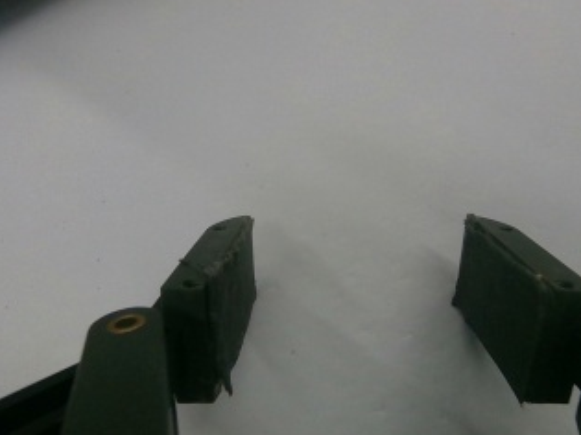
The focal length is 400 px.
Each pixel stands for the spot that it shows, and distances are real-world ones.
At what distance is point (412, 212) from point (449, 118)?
43 mm

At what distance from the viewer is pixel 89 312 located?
110 millimetres

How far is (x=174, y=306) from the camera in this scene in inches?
2.63

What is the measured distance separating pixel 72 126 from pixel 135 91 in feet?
0.08

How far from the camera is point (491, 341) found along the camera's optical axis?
0.08 meters

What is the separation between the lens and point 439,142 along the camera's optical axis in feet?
0.43

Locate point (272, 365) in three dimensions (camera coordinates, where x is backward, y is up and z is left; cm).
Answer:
(-9.9, -3.7, 0.4)

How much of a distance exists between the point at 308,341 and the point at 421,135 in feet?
0.26

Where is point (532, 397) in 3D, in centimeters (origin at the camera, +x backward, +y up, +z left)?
(-6.6, -3.1, -4.2)

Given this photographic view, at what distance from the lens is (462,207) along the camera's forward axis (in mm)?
119

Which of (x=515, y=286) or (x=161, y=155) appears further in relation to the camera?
(x=161, y=155)

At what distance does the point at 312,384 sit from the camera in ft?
0.32

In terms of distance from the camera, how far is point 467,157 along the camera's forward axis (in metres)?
0.13

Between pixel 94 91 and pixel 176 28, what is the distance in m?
0.04

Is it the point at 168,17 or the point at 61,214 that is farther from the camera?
the point at 168,17

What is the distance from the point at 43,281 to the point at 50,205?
26 millimetres

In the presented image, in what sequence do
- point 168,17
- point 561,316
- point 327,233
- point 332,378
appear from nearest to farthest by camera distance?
point 561,316, point 332,378, point 327,233, point 168,17

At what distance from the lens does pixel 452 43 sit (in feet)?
0.52

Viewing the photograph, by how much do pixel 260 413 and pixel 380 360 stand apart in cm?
3.1

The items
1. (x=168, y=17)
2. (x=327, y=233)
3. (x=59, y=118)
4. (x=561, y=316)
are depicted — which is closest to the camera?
(x=561, y=316)

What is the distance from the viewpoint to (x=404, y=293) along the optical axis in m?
0.11

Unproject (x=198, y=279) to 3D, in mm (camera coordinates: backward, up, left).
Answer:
(-68, -10, 15)

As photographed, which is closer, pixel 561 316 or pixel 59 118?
pixel 561 316
